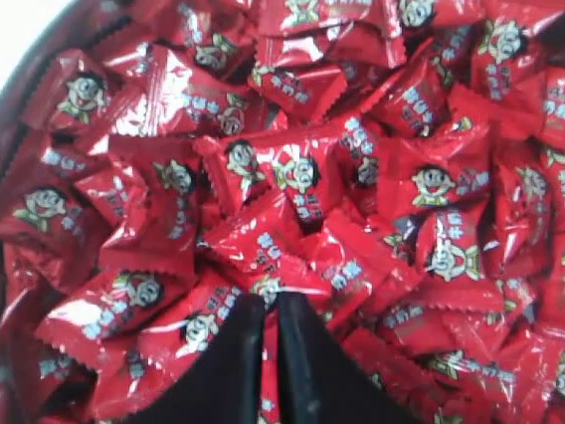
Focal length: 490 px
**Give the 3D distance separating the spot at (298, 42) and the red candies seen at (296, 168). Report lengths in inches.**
1.6 inches.

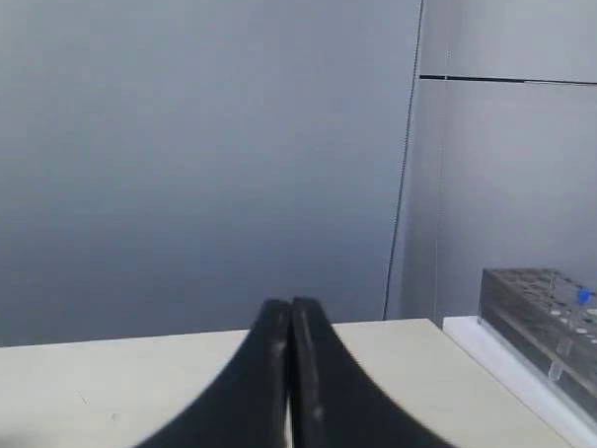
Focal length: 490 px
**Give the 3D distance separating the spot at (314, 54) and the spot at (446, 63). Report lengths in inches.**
11.0 inches.

